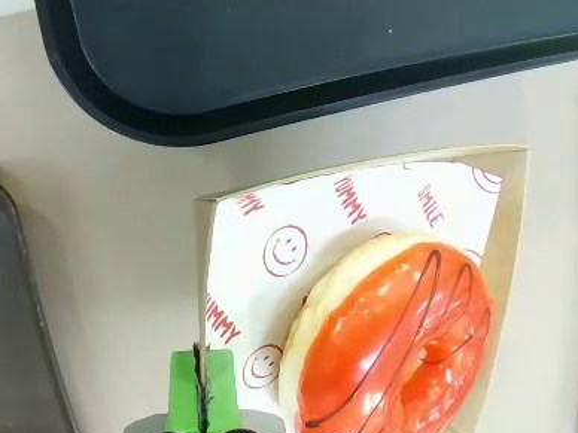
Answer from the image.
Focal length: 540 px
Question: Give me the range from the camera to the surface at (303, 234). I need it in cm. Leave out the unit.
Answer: 15.9

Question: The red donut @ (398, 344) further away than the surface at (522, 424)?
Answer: No

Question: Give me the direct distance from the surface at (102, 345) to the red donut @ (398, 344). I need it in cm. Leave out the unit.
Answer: 27.8

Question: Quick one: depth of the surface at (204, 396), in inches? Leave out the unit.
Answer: 5.1

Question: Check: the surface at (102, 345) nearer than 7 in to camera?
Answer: No

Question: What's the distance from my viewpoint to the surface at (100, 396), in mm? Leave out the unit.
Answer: 387

